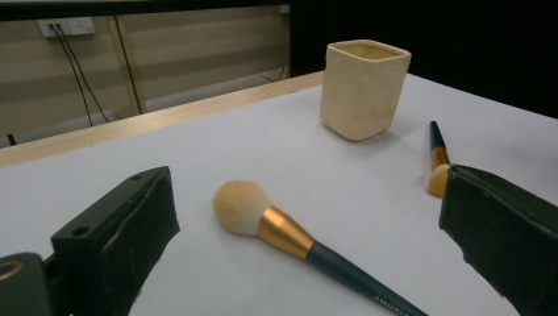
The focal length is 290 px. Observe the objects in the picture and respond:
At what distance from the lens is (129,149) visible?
342 millimetres

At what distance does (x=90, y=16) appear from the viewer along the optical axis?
2.754 ft

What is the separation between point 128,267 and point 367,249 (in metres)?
0.208

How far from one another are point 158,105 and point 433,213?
1.474 metres

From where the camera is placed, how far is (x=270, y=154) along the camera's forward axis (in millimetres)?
344

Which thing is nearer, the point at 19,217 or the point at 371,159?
the point at 19,217

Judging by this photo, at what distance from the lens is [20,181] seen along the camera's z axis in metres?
0.289

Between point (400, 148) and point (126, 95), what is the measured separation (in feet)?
4.440

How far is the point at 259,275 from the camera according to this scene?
0.214 meters

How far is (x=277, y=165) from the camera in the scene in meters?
0.328

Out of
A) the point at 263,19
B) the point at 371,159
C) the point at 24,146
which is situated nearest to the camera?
the point at 371,159

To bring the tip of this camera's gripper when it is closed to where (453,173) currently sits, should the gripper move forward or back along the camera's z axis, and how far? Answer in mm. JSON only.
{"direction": "back", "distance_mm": 30}

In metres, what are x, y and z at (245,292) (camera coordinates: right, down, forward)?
(-0.024, 0.096, 0.203)

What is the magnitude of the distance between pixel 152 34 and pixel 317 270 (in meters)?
1.407

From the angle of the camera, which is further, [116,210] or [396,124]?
[396,124]

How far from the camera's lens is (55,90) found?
3.806 ft

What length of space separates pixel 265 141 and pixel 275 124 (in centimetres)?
4.8

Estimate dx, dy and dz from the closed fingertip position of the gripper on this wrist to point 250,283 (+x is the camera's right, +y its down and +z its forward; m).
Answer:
(-0.031, 0.084, 0.095)

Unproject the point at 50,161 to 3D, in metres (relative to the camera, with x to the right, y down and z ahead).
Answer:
(-0.256, 0.003, 0.317)

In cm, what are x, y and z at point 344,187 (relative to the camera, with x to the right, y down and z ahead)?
(6.8, 3.0, 29.9)

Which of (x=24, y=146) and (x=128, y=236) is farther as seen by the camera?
(x=24, y=146)

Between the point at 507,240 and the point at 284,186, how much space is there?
23.7 cm

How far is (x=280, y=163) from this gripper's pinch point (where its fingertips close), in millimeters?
216

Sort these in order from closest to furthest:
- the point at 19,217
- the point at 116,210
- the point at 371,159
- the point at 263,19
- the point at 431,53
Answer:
the point at 116,210
the point at 19,217
the point at 371,159
the point at 431,53
the point at 263,19

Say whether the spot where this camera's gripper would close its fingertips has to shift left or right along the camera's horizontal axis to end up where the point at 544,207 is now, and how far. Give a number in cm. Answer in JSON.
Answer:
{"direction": "right", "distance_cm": 5.1}

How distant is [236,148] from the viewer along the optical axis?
353 millimetres

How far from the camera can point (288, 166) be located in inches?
12.88
